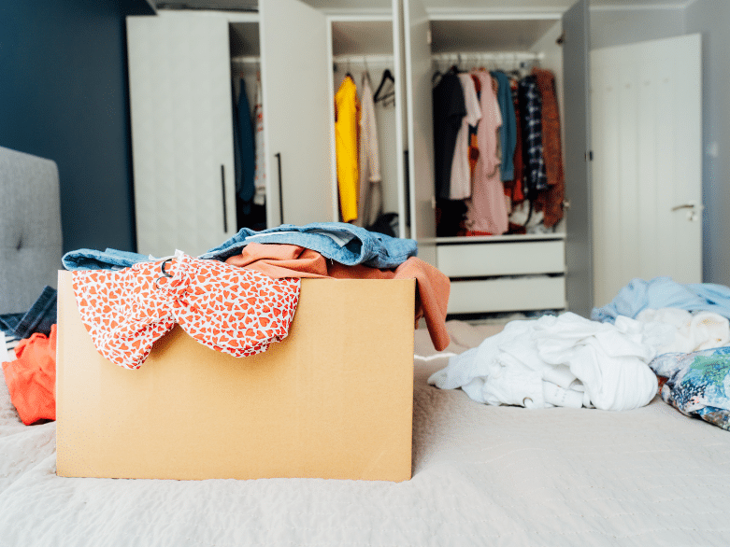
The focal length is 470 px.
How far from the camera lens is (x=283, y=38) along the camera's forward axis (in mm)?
2330

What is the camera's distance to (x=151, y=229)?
254 cm

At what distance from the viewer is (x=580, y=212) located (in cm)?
267

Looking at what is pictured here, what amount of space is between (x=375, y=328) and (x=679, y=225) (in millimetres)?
2962

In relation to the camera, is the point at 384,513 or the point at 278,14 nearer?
the point at 384,513

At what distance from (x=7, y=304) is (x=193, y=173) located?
1361 mm

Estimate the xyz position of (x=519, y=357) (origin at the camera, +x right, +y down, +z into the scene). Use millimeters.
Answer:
(314, 171, 955)

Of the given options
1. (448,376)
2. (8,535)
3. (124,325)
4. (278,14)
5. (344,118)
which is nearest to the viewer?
(8,535)

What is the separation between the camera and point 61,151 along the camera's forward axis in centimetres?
186

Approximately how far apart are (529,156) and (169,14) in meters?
2.18

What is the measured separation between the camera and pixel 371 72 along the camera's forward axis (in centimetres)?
306

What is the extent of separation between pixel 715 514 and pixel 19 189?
1.75 metres

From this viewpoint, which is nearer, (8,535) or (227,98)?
(8,535)

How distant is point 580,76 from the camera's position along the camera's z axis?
2.60 m

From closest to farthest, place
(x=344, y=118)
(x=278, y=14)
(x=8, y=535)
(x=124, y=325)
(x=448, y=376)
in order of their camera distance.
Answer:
(x=8, y=535) < (x=124, y=325) < (x=448, y=376) < (x=278, y=14) < (x=344, y=118)

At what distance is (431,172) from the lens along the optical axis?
274cm

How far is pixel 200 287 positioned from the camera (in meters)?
0.65

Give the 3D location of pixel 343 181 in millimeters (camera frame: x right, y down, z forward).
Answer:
(-126, -539, 2737)

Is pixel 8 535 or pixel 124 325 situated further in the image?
pixel 124 325

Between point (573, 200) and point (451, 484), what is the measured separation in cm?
250

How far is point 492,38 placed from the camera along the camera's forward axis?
305 centimetres

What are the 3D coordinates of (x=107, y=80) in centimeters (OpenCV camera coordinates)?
(-125, -94, 227)

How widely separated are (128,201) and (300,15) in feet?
4.37
